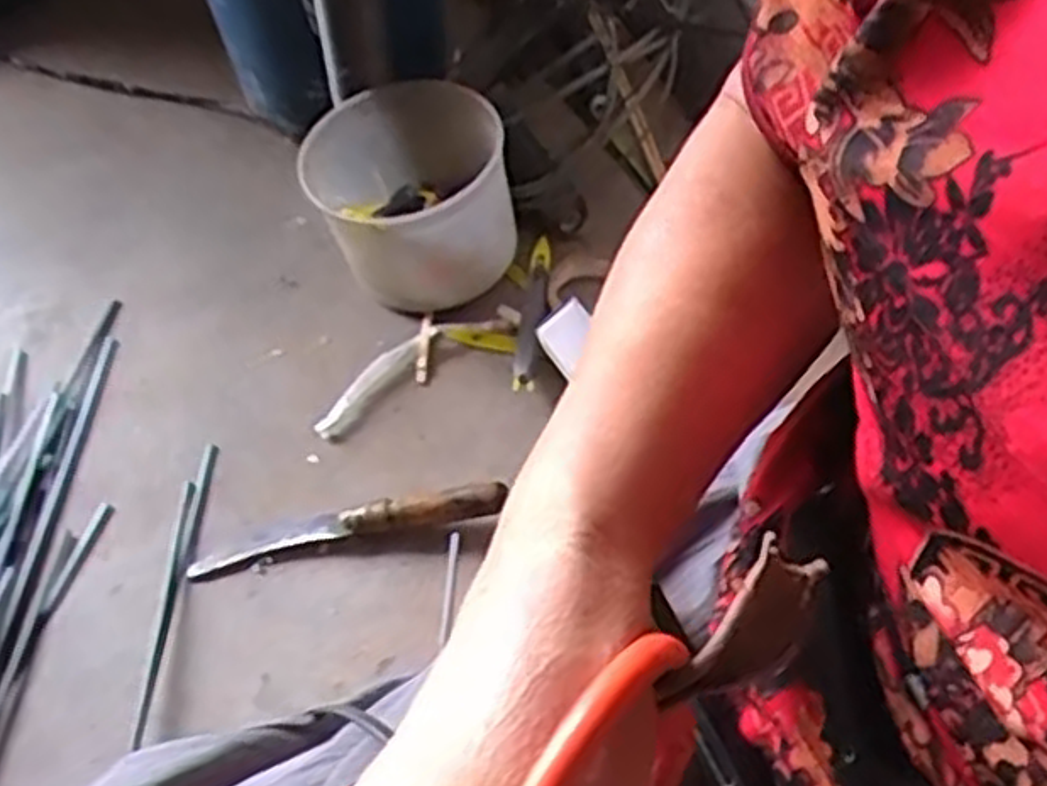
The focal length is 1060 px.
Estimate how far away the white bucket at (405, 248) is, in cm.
88.1
